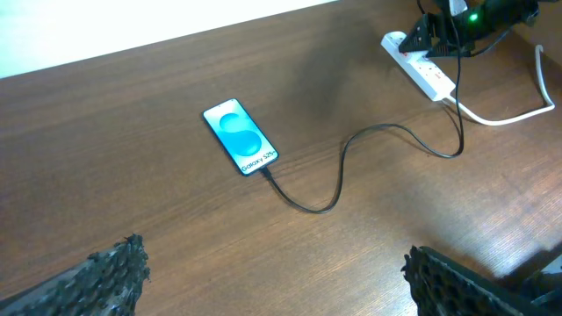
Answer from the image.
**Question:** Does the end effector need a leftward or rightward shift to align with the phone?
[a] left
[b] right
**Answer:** a

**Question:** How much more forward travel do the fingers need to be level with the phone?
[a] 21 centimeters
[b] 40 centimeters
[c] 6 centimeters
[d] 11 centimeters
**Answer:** b

